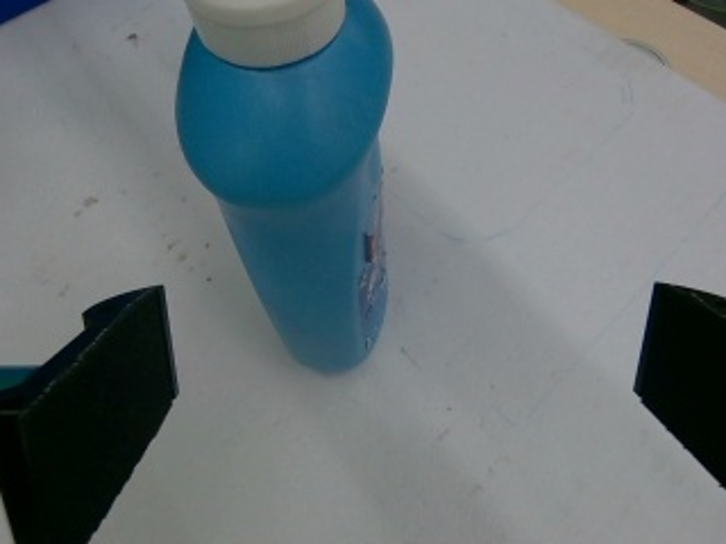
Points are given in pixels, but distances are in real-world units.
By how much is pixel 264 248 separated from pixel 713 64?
0.384 meters

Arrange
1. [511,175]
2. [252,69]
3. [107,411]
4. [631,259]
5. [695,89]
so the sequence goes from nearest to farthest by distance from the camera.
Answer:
[107,411] < [252,69] < [631,259] < [511,175] < [695,89]

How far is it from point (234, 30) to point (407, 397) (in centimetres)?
18.7

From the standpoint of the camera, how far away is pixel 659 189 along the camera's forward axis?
0.944 ft

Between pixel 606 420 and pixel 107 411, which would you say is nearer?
pixel 107 411

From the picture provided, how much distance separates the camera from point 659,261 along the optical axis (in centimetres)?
26.8

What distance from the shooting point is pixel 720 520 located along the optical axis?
8.48 inches

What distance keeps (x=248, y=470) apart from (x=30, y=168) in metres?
0.233

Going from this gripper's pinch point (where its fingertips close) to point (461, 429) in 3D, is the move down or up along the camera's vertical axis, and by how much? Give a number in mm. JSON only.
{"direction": "down", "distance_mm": 65}

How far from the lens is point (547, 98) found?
0.317m

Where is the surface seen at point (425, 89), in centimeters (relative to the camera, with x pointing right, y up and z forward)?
(4.0, 11.9, 32.2)

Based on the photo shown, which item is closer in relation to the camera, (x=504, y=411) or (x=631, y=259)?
(x=504, y=411)

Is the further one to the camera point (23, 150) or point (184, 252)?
point (23, 150)

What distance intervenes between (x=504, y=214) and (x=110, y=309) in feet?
0.777

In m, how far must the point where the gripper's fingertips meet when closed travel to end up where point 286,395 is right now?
0.143

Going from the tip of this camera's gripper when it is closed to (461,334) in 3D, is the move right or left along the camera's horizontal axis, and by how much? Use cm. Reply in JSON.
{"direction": "right", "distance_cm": 4.4}

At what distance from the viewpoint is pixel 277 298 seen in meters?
0.165

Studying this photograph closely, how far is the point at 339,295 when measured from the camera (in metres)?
0.165

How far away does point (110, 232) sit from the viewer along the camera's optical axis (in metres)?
0.279

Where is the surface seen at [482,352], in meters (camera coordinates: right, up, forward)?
(0.059, -0.040, 0.247)

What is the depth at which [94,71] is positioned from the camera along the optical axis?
1.103ft

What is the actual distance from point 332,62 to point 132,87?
284 millimetres

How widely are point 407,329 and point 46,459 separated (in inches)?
7.99

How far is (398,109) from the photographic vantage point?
31.5 centimetres

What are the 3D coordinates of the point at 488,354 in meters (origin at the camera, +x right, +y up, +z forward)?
(0.063, -0.041, 0.247)

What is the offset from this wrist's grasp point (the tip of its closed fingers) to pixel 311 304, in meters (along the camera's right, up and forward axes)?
(-0.023, -0.003, 0.054)

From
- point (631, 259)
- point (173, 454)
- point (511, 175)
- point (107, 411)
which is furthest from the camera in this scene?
point (511, 175)
